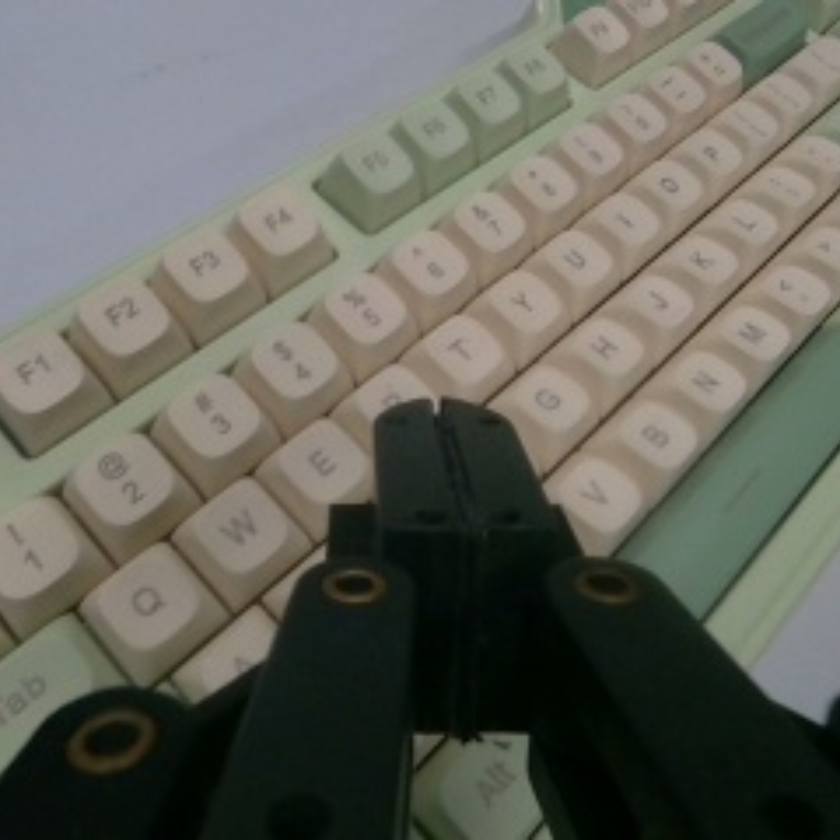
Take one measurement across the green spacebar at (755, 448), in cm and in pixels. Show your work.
Real size ≈ 1.7 cm
Endpoints: (730, 427), (802, 487)
Size in the image = √((802 - 730)² + (487 - 427)²) = 94 px
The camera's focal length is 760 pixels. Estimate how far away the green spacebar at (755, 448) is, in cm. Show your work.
Distance = focal length × real size / size in the image = 760 × 1.7 / 94 = 13.7 cm
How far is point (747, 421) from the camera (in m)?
0.155
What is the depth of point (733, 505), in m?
0.142
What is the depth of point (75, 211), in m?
0.208
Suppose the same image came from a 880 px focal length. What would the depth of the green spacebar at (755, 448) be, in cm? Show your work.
Distance = focal length × real size / size in the image = 880 × 1.7 / 94 = 15.9 cm
